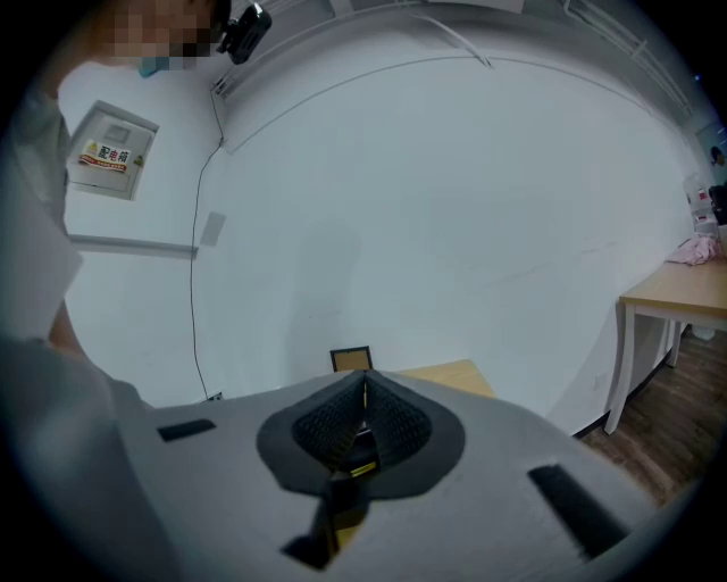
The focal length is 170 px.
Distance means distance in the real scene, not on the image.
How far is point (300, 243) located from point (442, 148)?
2.110 feet

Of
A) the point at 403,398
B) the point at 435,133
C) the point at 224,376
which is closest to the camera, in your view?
the point at 403,398

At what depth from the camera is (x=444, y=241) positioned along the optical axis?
503 millimetres

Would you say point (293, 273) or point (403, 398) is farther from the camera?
point (293, 273)

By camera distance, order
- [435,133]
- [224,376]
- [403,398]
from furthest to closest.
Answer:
[224,376], [435,133], [403,398]

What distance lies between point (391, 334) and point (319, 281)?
31.8 centimetres

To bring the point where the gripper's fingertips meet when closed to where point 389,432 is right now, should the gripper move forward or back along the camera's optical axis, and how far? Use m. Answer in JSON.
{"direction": "back", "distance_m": 0.032}

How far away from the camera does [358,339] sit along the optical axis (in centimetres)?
58.6

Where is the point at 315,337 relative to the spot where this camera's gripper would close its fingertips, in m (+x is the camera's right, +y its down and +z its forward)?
(-0.186, 0.136, 0.525)

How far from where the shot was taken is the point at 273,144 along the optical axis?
68.9 centimetres

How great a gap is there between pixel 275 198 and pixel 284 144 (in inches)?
12.25

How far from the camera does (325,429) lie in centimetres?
6.7

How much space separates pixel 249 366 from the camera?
748 mm

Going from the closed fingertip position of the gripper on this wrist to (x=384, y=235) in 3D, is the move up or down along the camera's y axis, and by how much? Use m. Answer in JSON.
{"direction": "up", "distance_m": 0.225}

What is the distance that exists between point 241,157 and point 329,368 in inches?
50.46

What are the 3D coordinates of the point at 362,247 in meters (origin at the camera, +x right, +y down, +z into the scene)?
(-0.009, -0.138, 0.574)

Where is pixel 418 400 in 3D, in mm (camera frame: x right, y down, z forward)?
(24, 51, 68)

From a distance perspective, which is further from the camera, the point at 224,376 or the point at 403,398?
the point at 224,376

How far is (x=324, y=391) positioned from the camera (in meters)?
0.08

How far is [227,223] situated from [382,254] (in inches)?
35.00

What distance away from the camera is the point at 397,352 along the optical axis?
551 millimetres

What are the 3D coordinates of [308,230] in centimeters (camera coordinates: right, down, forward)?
(-22.2, -22.4, 63.0)

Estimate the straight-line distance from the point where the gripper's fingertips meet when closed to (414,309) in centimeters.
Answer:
45.8

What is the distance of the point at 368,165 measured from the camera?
560 millimetres

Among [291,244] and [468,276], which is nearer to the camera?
[468,276]

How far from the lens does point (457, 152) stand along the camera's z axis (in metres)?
0.47

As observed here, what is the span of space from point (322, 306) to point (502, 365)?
2.194ft
